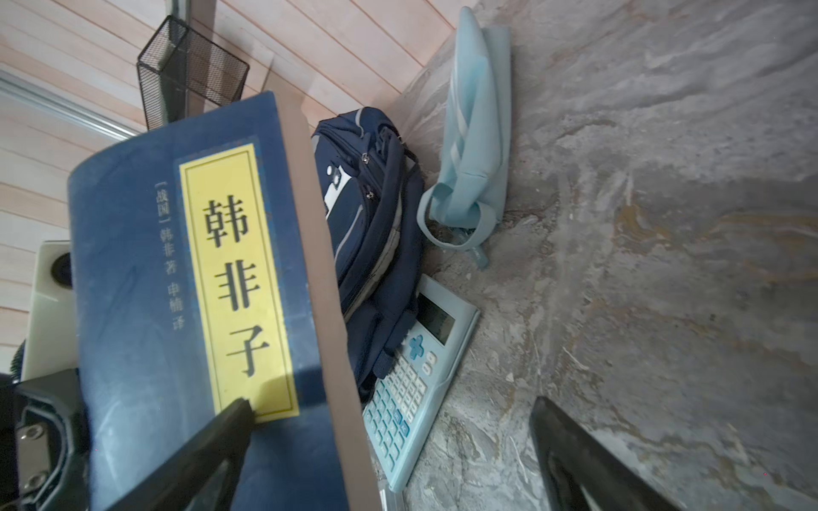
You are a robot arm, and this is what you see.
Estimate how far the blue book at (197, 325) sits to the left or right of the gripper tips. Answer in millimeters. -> Left: 64 mm
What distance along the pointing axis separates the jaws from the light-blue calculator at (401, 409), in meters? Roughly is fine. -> About 0.10 m
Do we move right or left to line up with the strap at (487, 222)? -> Right
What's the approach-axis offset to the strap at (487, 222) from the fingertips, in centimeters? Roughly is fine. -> About 13 cm
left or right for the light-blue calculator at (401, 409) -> Right
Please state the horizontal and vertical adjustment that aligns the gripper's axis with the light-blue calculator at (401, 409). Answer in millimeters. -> Right: 13 mm, down: 142 mm
